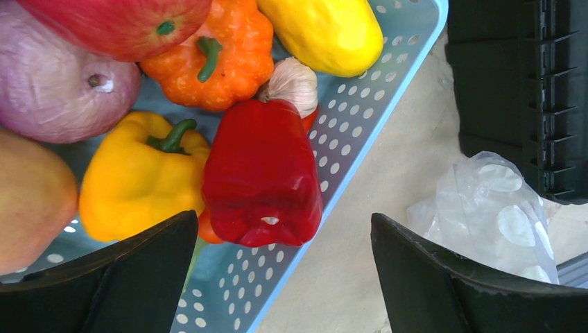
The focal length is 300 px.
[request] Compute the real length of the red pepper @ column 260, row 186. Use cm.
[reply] ~9.1 centimeters
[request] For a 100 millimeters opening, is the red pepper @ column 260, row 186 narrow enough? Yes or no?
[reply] yes
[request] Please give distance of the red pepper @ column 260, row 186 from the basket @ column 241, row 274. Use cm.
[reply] ~11.4 centimeters
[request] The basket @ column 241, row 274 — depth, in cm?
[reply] ~23.6 centimeters
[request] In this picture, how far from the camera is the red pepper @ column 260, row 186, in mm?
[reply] ~154 millimeters
